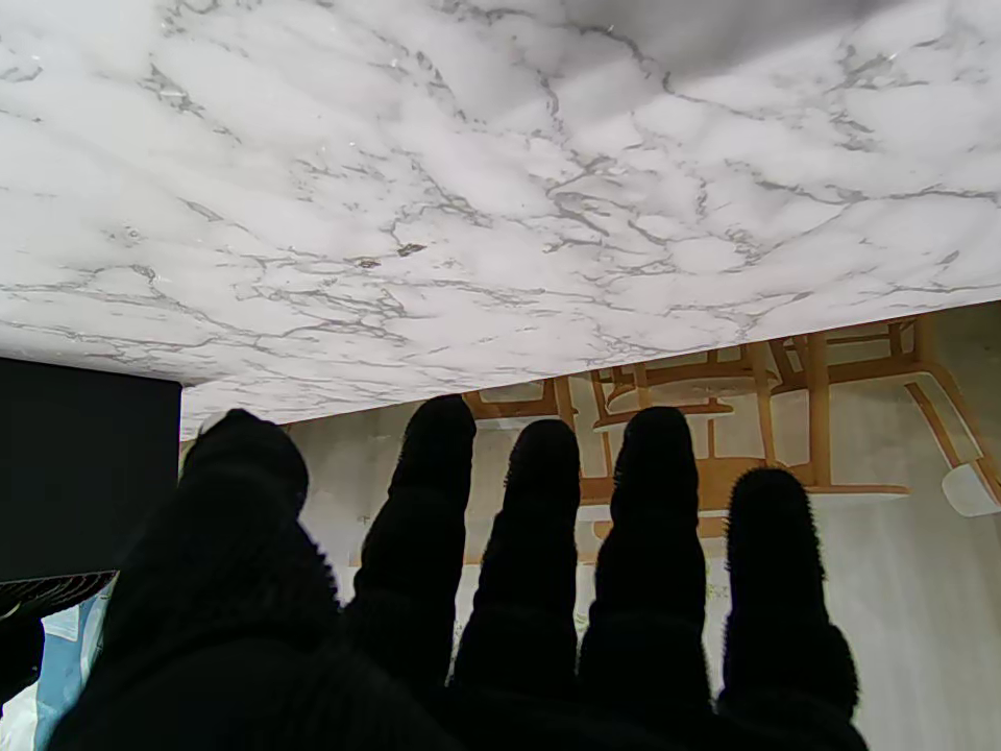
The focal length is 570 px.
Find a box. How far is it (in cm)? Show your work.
Position in the image: (37, 444)
Endpoints: (24, 579), (46, 365)
Size in the image = √((46 - 24)² + (579 - 365)²) = 215 px
True size ≈ 14.3 cm
Distance = focal length · true size / size in the image = 570 · 14.3 / 215 = 37.9 cm
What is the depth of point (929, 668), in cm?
51.8
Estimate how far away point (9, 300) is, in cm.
28.2
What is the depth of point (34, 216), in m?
0.205
